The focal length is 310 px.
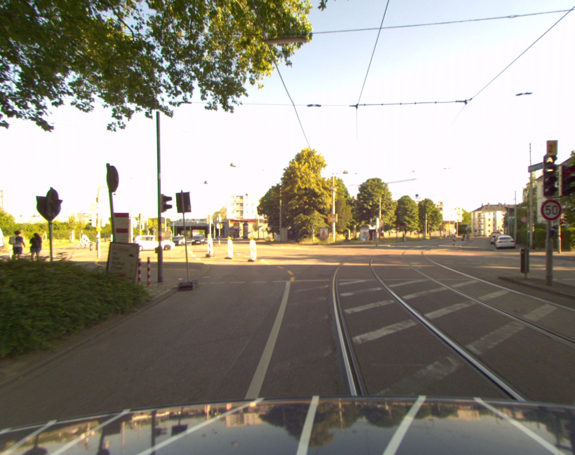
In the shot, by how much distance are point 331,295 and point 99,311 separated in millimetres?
5020

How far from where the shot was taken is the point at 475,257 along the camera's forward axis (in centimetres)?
1882

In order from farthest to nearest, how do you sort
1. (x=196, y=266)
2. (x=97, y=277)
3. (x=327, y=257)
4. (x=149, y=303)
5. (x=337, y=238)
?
(x=337, y=238), (x=327, y=257), (x=196, y=266), (x=149, y=303), (x=97, y=277)

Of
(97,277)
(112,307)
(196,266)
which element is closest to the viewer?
(112,307)

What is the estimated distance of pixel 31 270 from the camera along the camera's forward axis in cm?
643

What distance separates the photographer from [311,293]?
8.37m

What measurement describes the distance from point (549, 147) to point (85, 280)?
456 inches

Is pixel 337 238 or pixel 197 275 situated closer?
pixel 197 275

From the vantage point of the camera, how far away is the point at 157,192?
1068cm

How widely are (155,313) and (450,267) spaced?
12.2 metres

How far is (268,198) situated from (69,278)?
234 ft

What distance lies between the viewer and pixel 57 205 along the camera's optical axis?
10696mm

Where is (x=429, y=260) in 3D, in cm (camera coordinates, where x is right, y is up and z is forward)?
(816, -189, 1715)

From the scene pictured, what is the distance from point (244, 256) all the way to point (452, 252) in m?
16.1

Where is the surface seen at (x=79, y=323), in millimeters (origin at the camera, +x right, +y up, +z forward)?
(-3393, -1580, 5482)

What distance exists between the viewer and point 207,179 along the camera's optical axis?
35.4 metres

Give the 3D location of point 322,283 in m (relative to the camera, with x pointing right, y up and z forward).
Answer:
(1.19, -1.82, 10.20)

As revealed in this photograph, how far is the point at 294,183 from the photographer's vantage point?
49287mm

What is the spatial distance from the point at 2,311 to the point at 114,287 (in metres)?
2.04

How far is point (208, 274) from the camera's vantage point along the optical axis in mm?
13987

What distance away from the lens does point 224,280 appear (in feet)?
38.8

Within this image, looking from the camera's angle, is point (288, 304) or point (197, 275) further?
point (197, 275)

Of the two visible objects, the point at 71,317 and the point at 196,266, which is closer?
the point at 71,317
